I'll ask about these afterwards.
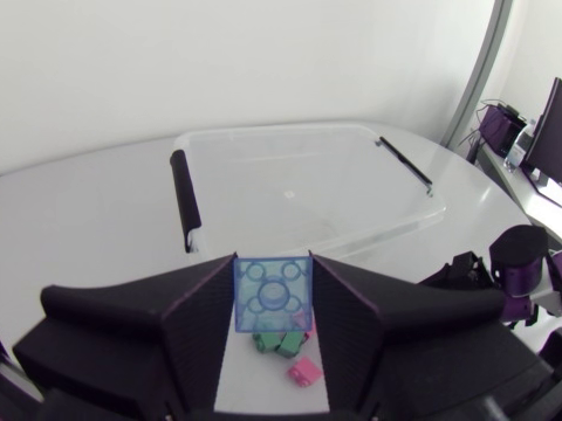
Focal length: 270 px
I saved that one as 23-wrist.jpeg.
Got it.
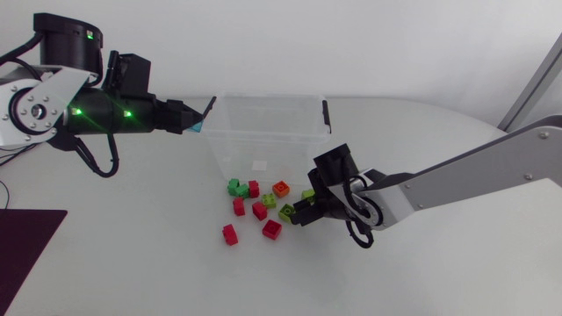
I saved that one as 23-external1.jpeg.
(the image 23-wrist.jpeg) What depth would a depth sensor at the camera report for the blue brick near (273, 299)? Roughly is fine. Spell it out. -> ten centimetres
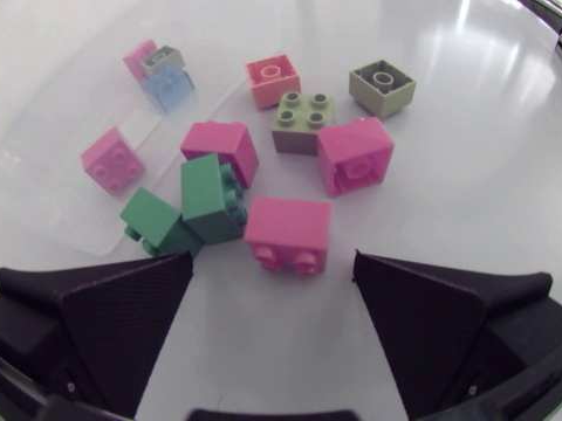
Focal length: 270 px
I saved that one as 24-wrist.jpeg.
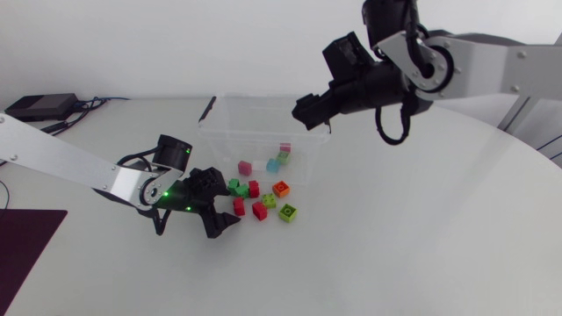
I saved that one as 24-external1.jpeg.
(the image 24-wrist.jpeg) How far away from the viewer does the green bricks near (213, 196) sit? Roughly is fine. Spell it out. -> eleven centimetres
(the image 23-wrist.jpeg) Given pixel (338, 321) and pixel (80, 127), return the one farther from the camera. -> pixel (80, 127)
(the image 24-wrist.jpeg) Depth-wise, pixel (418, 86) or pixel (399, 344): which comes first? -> pixel (399, 344)
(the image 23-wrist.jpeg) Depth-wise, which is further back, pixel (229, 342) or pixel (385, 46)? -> pixel (385, 46)
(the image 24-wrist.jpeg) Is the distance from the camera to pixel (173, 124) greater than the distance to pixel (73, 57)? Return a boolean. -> false
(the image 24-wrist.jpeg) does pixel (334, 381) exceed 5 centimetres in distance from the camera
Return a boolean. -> true
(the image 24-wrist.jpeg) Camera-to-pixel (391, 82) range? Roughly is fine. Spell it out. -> fourteen centimetres
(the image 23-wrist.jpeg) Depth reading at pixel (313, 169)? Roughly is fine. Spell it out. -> thirty-nine centimetres
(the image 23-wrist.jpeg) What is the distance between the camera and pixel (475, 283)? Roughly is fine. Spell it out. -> twenty-three centimetres
